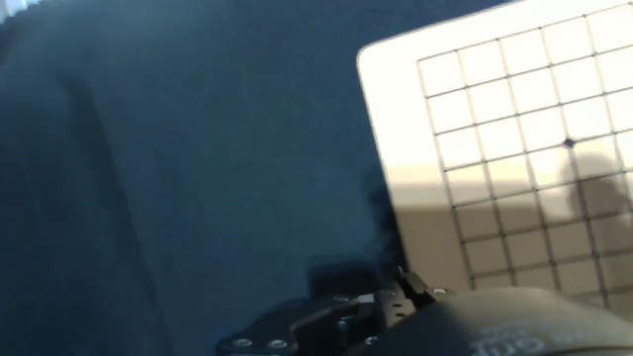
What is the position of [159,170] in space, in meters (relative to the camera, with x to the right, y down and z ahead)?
(-0.112, -0.006, 0.307)

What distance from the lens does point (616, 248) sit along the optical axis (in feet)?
0.843

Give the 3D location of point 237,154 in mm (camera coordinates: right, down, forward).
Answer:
(-56, -17, 296)

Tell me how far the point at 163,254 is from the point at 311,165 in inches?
4.81

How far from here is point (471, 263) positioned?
27.3 cm

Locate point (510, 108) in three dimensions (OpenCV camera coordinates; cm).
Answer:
(10.9, -4.2, 26.2)

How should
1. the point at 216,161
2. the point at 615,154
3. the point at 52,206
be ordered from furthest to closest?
the point at 52,206
the point at 216,161
the point at 615,154

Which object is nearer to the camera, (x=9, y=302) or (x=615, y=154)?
(x=615, y=154)

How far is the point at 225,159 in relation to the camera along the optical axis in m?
0.298

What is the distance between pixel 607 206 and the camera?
25.6cm

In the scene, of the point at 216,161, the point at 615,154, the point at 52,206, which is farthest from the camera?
the point at 52,206

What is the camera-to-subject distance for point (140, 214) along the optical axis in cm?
31.2

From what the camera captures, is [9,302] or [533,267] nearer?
[533,267]

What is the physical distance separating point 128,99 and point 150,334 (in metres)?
0.166

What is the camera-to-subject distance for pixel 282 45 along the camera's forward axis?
0.935 feet

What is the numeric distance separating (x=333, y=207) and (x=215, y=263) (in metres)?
0.092

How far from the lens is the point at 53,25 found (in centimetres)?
31.3

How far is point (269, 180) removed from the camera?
29.4 cm

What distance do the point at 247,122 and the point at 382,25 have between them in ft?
0.342

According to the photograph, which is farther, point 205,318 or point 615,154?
point 205,318

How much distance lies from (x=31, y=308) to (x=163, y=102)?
189mm

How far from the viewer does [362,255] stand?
28.6 cm

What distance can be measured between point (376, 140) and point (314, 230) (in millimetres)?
71
